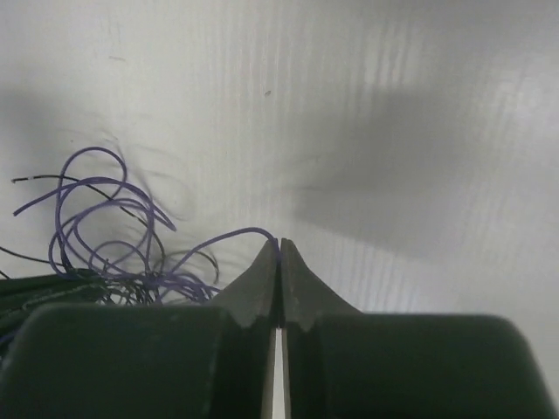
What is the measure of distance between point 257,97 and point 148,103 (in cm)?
6.8

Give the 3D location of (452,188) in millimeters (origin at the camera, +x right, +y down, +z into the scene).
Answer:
(70, -8, 141)

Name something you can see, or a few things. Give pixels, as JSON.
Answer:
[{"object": "cables", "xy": [106, 236]}]

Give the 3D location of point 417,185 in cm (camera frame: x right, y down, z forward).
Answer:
(5.8, -1.0, 14.6)

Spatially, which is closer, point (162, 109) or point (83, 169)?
point (162, 109)

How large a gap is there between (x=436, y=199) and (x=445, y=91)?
43mm

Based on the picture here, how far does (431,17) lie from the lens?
126 mm

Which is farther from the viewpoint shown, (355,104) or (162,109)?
(162,109)

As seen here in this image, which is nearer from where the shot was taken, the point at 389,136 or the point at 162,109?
the point at 389,136

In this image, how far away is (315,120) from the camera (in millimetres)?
157

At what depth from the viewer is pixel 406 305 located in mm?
166

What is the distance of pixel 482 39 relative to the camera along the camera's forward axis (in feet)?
0.40

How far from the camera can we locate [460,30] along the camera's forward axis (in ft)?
0.41

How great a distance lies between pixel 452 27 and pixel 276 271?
10.8 cm

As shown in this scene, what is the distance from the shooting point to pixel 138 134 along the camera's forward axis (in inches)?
7.83

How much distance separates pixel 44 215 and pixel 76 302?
0.308ft

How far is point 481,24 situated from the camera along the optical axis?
0.12 meters

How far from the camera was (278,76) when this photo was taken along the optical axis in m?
0.16
